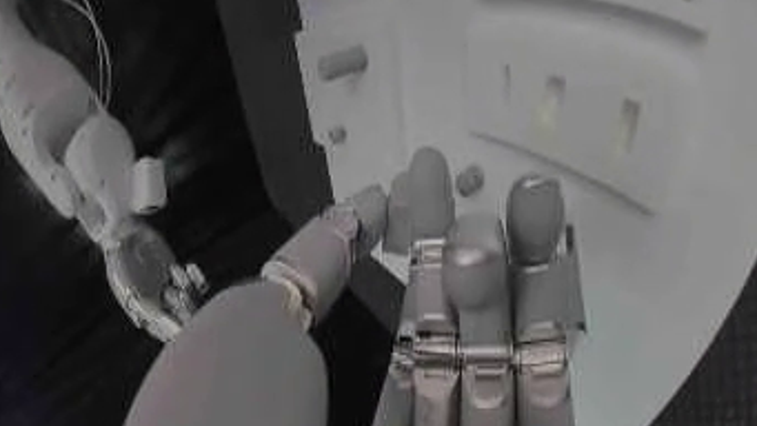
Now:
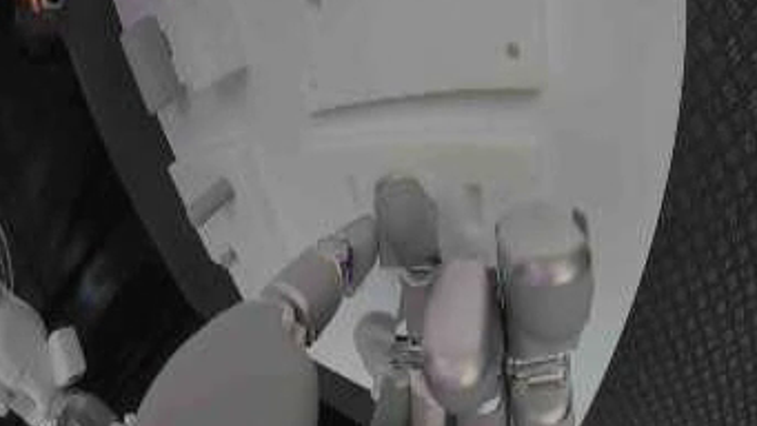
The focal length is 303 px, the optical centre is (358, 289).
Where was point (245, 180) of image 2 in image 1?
[380, 54]
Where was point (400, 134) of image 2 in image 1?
[568, 37]
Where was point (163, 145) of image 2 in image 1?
[292, 11]
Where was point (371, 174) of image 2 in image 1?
[531, 66]
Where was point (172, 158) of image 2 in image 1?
[299, 25]
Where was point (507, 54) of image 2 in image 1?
out of view
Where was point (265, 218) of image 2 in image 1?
[395, 95]
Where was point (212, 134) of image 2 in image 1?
[356, 2]
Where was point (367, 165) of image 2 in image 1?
[528, 56]
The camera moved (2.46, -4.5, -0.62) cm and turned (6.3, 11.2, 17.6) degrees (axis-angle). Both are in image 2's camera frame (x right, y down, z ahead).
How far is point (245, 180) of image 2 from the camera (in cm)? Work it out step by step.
Same point in image 1: (380, 54)
Lens distortion: too large to triangulate
Depth by eye ~ 20.0 cm
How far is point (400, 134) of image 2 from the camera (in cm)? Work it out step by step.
Same point in image 1: (568, 37)
Lens distortion: too large to triangulate
Depth by eye ~ 13.0 cm
